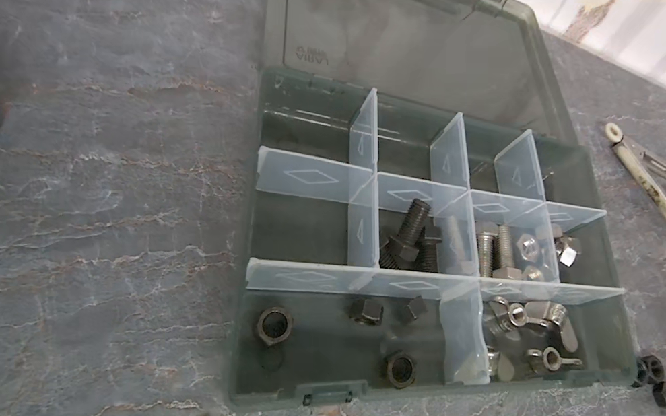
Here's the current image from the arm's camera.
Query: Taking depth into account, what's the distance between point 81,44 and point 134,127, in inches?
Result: roughly 2.5 inches
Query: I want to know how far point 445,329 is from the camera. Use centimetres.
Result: roughly 32.0 centimetres
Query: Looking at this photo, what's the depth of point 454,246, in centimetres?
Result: roughly 31.8 centimetres
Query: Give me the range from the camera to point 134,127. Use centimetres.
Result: roughly 32.7 centimetres
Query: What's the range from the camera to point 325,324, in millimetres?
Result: roughly 310 millimetres
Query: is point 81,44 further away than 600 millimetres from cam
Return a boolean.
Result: false
